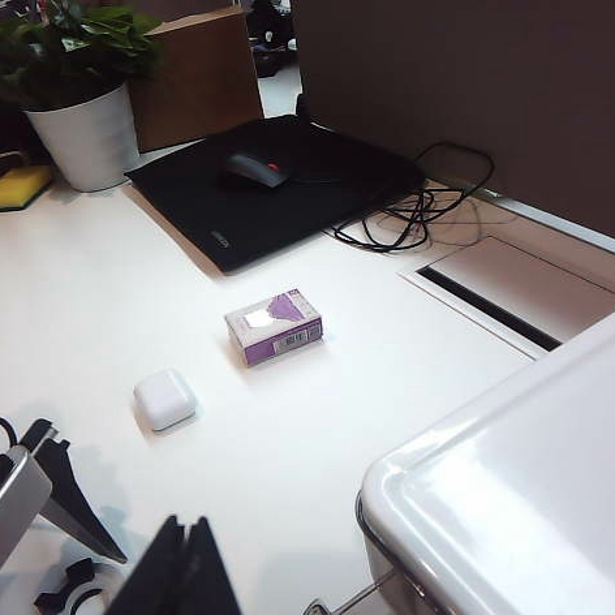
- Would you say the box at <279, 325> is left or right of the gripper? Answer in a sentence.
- With the gripper as reference, the box at <279, 325> sits to the right.
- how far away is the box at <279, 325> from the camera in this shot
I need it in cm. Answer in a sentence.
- The camera sees the box at <279, 325> at a depth of 51.4cm.
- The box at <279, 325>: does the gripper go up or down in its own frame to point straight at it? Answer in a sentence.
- For pointing at the box at <279, 325>, the required vertical shift in the gripper frame is down.
